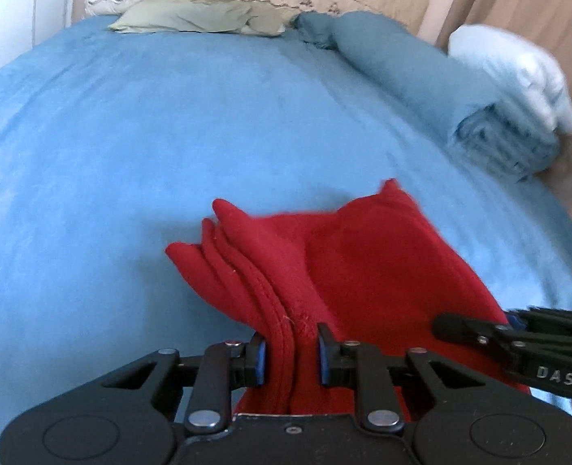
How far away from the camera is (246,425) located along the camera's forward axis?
5.7cm

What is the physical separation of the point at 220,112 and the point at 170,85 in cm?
15.0

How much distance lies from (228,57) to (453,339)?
781mm

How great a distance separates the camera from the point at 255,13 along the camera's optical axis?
99.7 cm

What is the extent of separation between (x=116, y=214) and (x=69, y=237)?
50 millimetres

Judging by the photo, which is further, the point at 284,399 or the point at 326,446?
the point at 284,399

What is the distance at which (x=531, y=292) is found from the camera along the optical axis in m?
0.344

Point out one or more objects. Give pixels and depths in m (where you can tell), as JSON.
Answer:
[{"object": "blue bedspread", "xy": [144, 151], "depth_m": 0.328}, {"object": "red knit garment", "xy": [371, 265]}]

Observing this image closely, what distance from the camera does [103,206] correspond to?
0.832ft

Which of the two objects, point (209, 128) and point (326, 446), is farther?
point (209, 128)

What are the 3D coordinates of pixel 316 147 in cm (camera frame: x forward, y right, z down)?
(42.9, 4.2, -12.3)

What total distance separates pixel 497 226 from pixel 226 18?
112.3 centimetres

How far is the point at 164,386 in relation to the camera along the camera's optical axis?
0.075 m

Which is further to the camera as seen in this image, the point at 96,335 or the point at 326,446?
the point at 96,335

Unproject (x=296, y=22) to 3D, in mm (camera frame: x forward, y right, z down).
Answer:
(1280, 40, -1062)

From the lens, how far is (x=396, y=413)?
58 mm

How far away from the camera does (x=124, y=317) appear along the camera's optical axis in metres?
0.191

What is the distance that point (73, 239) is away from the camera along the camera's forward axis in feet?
0.723
